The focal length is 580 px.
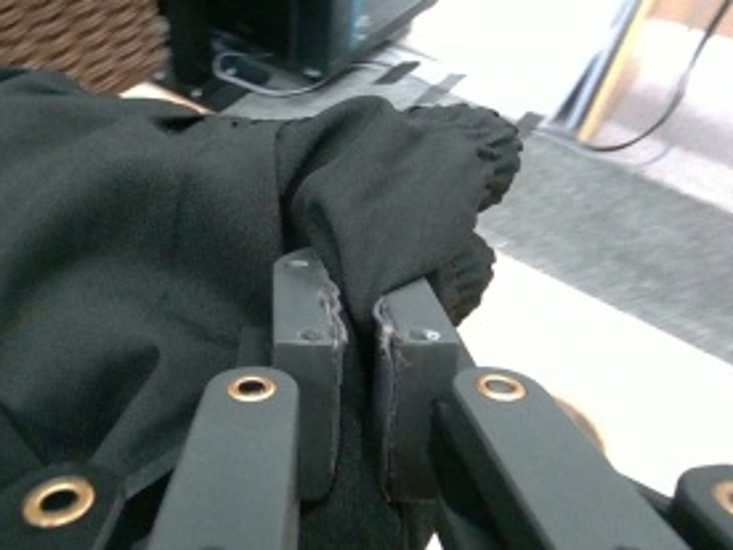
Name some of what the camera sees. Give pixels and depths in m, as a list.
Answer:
- dark cabinet [304,11]: 1.432 m
- black garment [131,211]: 0.113 m

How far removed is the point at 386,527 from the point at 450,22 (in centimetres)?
189.8

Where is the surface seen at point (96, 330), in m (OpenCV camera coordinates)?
(-0.050, 0.010, 0.102)

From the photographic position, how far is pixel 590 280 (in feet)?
4.093

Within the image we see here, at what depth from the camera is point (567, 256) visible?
128.0cm

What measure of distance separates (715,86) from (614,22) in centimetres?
27.2

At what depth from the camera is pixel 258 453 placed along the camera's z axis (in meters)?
0.060

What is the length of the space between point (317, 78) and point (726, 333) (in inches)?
43.25

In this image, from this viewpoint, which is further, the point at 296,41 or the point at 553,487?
the point at 296,41

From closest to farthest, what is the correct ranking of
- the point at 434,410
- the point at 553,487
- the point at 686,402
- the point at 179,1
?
1. the point at 553,487
2. the point at 434,410
3. the point at 686,402
4. the point at 179,1

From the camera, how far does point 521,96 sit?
1.654m

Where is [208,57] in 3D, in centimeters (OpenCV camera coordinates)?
(-43.0, -59.3, 151.4)

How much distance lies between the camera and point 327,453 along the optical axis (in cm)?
8.2

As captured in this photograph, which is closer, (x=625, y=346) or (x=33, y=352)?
(x=33, y=352)

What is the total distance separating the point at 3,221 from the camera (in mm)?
111

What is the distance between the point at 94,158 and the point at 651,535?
113mm

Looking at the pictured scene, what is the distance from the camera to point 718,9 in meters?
1.243

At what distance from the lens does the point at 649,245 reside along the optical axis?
4.352ft
